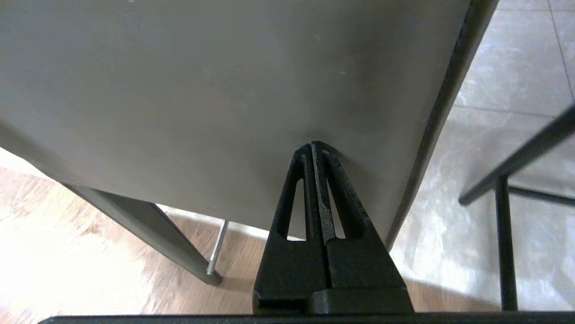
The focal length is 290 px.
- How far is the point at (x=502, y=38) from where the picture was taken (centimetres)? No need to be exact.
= 112
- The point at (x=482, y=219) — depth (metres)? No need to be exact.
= 0.75
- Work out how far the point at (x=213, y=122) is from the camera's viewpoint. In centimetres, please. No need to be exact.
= 14
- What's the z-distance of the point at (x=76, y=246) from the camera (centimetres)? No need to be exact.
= 89
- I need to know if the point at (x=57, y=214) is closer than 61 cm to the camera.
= nope
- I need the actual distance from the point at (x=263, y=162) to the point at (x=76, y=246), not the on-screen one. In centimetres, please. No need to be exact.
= 100
